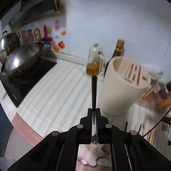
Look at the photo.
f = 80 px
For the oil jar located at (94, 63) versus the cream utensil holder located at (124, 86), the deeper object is the oil jar.
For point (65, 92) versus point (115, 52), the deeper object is point (65, 92).
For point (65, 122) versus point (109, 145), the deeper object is point (65, 122).
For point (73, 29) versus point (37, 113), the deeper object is point (73, 29).
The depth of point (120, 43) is 28.0 cm.
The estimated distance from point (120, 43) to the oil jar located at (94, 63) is 17.0 cm.
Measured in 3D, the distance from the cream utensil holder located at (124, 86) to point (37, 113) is 36.8 cm.
